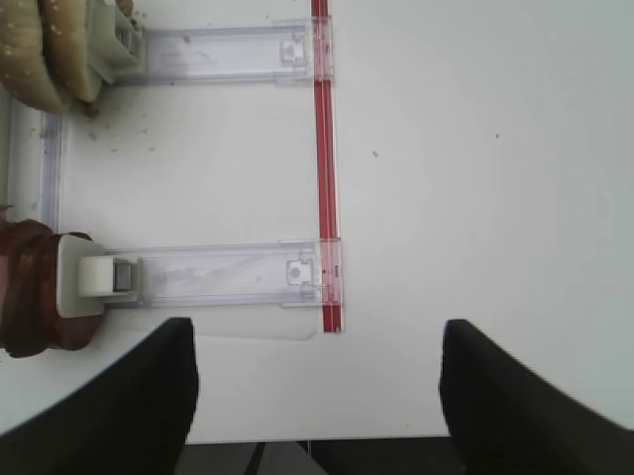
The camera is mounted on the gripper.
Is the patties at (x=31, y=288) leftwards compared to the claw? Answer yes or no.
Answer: Yes
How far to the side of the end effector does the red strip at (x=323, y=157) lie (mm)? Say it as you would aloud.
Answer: Right four millimetres
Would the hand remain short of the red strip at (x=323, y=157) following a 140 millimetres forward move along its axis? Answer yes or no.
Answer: Yes
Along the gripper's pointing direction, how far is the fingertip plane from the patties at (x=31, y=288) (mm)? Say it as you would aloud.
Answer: One hundred one millimetres
